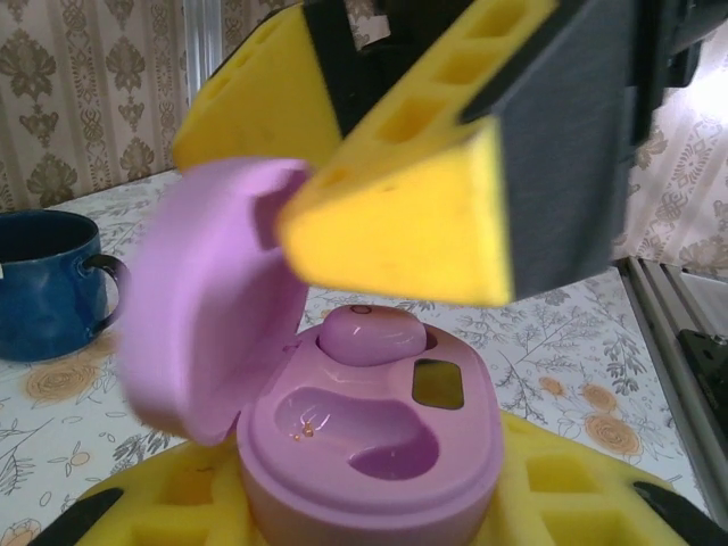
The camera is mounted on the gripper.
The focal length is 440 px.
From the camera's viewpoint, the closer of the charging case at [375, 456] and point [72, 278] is the charging case at [375, 456].
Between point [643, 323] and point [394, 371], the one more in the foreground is point [394, 371].
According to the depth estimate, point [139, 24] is 62.3 cm from the camera.
